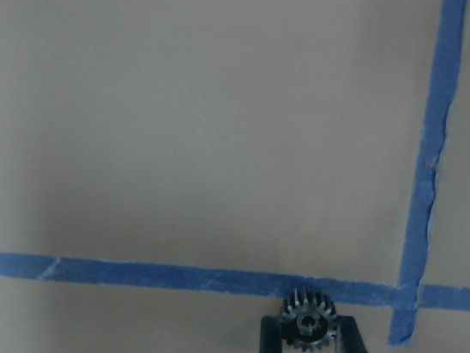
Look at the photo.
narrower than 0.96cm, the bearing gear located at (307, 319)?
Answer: no
